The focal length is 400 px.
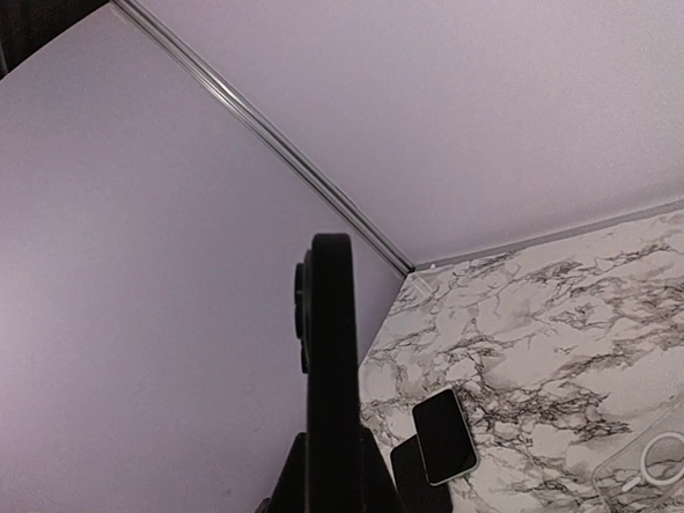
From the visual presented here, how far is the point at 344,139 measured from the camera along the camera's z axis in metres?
0.748

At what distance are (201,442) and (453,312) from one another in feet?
1.689

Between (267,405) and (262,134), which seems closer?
(267,405)

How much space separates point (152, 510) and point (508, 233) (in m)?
0.828

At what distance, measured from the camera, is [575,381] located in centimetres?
41.5

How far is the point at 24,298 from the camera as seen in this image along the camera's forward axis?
519mm

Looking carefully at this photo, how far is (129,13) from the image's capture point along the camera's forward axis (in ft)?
2.209

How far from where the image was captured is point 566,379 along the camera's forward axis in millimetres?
427

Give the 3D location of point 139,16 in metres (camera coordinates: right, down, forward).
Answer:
(-0.438, -0.520, 0.681)

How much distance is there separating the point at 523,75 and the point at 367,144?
1.083 feet

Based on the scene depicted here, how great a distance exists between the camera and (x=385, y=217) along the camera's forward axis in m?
0.866

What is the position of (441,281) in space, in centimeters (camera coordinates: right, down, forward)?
(20.2, 5.2, 79.3)

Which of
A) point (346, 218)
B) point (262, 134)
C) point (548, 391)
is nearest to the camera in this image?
point (548, 391)

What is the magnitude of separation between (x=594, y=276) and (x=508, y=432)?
25.0 cm

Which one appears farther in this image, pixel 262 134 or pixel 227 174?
pixel 262 134

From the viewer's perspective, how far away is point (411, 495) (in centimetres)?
46.5

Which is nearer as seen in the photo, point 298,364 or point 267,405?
point 267,405

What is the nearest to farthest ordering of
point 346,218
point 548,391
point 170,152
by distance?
point 548,391 → point 170,152 → point 346,218

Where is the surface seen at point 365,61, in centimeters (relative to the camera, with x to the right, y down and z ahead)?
(3.9, -30.9, 58.5)

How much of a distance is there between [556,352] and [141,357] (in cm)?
64.8

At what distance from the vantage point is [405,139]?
673mm

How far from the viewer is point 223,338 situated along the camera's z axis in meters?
0.710

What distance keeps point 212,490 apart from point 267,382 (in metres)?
0.241
